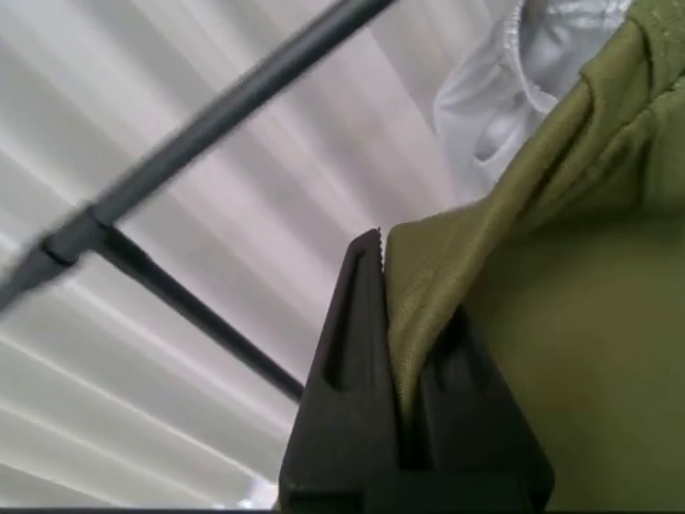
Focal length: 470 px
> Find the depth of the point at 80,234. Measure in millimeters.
about 332 mm
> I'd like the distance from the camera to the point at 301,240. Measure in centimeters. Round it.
about 114 cm
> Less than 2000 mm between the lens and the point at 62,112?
yes
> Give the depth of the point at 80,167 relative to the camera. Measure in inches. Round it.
about 35 in
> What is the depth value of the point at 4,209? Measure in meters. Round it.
about 0.86 m
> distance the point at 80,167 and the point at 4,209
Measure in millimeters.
about 157 mm
